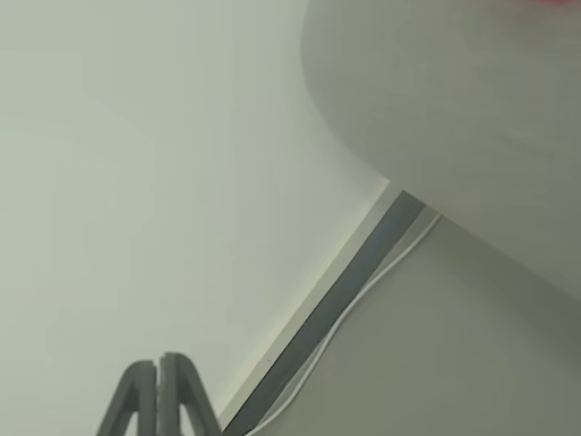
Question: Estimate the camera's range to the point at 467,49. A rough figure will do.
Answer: About 300 mm.

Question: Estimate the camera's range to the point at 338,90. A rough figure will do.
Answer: About 434 mm.

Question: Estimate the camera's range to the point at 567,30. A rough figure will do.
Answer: About 249 mm.

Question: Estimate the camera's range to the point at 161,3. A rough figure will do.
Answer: About 598 mm.

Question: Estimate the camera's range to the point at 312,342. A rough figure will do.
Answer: About 843 mm.

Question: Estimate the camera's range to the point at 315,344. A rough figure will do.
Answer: About 846 mm.

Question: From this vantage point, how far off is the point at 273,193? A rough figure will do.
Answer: Approximately 735 mm.

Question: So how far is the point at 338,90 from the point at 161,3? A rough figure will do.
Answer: They're about 265 mm apart.

